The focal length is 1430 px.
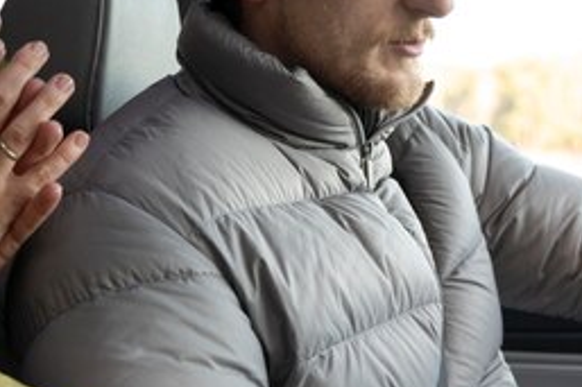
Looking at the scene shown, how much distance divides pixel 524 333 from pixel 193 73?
118 cm

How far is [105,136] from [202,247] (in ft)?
0.64

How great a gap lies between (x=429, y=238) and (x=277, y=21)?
300mm

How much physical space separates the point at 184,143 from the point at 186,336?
0.78 ft

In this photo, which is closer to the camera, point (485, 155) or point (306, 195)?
point (306, 195)

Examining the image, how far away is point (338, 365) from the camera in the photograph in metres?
1.32

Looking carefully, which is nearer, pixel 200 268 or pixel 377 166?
pixel 200 268

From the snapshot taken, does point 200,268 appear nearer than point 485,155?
Yes

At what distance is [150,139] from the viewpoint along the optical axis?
4.58 feet

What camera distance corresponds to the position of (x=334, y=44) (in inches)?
59.9

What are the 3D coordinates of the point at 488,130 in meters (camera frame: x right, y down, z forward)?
(0.26, -0.09, 1.91)

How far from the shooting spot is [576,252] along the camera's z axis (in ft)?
6.09

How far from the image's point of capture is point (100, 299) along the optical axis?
124 centimetres

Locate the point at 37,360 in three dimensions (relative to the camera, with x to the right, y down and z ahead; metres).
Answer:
(-0.21, 0.14, 1.24)

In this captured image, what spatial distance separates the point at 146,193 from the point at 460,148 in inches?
25.3

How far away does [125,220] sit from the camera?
1299mm

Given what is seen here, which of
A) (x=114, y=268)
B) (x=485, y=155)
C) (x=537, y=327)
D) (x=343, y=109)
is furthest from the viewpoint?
(x=537, y=327)

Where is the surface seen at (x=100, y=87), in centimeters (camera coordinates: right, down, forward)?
(-22, -13, 173)

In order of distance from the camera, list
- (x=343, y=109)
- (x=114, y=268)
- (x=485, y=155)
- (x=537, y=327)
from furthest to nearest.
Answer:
(x=537, y=327) > (x=485, y=155) > (x=343, y=109) > (x=114, y=268)

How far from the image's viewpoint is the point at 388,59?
1.52 metres

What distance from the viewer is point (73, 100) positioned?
1.70 meters

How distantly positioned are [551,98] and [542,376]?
522 mm

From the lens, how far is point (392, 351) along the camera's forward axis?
4.55ft
